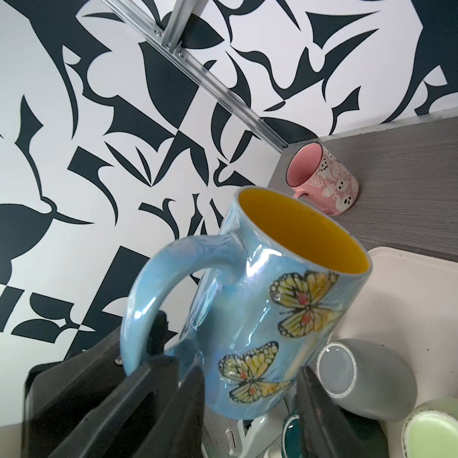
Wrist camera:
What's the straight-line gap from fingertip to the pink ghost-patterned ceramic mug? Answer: 14.9 inches
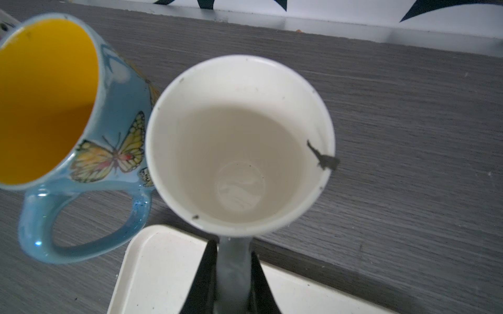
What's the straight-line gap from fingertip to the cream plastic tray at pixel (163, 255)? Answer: 4.7 inches
